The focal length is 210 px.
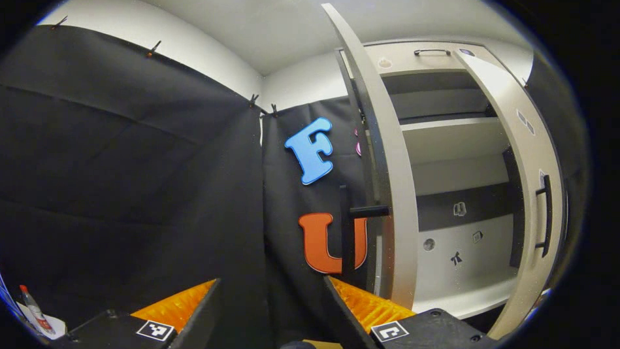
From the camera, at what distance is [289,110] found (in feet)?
3.851

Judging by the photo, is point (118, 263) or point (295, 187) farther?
point (295, 187)

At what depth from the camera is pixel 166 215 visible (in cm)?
51.3

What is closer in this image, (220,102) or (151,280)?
(151,280)

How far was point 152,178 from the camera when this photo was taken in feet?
1.604

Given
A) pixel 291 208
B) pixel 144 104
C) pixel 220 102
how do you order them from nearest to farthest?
pixel 144 104 → pixel 220 102 → pixel 291 208

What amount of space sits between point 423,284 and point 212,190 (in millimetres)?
797

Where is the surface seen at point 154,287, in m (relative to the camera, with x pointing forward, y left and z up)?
(0.394, 0.438, -0.373)

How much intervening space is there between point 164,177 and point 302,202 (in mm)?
638

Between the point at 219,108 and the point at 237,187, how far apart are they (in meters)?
0.411

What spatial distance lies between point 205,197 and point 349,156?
66.6cm

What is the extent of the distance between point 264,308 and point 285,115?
3.904 ft

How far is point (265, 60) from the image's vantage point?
5.230 feet

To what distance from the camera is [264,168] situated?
3.504 ft

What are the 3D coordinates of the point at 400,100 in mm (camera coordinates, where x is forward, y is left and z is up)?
(521, -264, 238)

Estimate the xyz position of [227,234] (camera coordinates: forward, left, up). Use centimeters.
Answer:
(72.6, 31.2, -26.1)

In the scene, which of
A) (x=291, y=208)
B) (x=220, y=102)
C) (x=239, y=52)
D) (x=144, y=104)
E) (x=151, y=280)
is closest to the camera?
(x=151, y=280)

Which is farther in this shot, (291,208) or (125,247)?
(291,208)

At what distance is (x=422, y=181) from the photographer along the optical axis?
1.815ft

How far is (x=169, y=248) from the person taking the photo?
0.488m

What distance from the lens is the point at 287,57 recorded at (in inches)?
63.17

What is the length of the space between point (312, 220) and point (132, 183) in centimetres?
75.9

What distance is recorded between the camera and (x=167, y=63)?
0.533 metres
